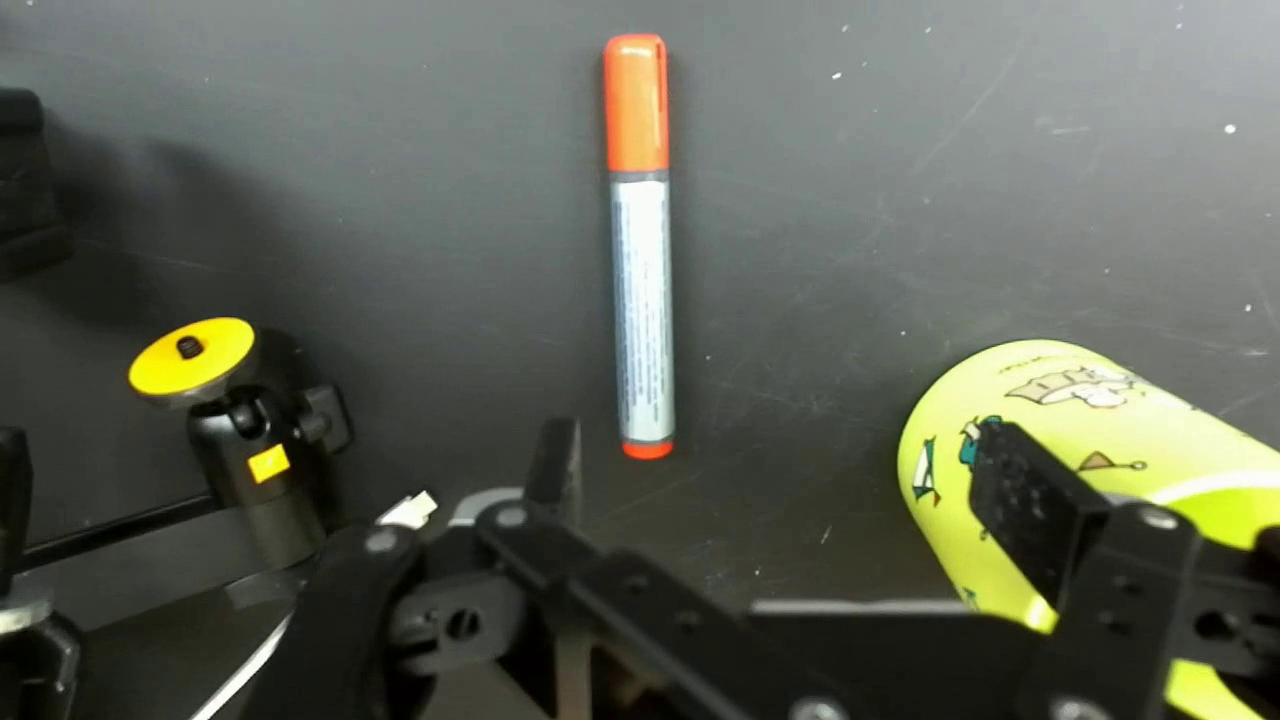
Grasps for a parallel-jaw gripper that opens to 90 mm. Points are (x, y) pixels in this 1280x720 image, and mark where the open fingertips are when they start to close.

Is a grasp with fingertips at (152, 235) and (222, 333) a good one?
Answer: No

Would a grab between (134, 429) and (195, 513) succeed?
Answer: No

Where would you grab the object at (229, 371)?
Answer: [[202, 284], [250, 404]]

